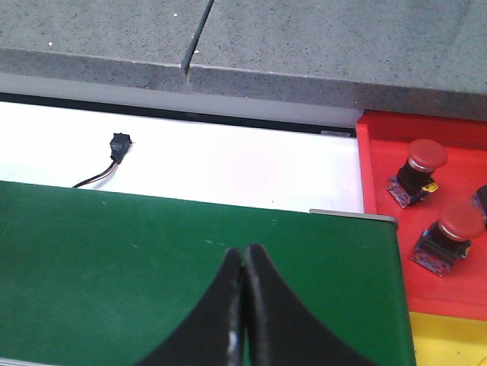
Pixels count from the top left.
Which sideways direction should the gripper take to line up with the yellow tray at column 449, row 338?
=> Right.
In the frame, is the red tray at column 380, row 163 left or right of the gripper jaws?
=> Right.
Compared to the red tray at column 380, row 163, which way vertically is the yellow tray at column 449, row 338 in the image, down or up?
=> Down.
